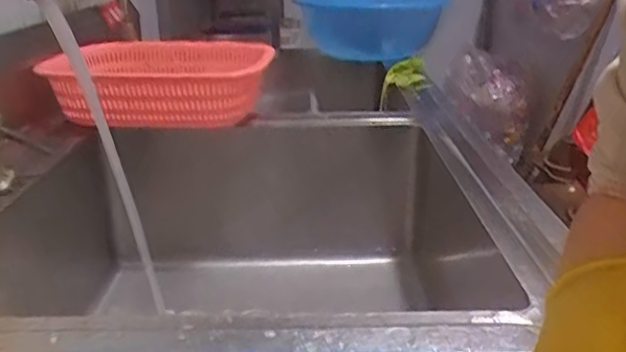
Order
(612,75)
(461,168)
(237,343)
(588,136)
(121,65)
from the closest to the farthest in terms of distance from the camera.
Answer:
(612,75)
(237,343)
(461,168)
(121,65)
(588,136)

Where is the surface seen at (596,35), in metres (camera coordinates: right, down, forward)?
(1.072, -0.533, 2.265)

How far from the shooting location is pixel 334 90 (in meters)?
1.59

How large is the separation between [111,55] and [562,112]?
1821 millimetres

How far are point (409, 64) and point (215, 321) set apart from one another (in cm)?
93.7

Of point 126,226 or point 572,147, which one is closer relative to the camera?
point 126,226

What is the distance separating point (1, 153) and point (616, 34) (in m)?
2.24

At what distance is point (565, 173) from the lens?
7.424ft

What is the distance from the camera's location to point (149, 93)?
94.0 cm

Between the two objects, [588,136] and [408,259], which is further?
[588,136]

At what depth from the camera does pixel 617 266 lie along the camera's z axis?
273 millimetres

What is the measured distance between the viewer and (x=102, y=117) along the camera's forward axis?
0.94 m

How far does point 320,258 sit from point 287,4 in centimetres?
197.6

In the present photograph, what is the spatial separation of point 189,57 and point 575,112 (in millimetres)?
1776

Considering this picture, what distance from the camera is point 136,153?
3.227 feet

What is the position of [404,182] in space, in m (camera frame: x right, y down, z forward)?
(0.154, 0.011, 1.006)

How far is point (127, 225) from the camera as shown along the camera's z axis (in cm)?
97.6

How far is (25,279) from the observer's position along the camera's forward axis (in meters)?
0.88

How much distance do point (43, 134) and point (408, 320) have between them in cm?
72.7

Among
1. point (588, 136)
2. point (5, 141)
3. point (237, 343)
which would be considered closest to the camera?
point (237, 343)

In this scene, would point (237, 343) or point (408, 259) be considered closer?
point (237, 343)

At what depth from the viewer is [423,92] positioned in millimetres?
1189

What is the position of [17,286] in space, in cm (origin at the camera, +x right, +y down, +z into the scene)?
(-43.8, 16.4, 88.6)
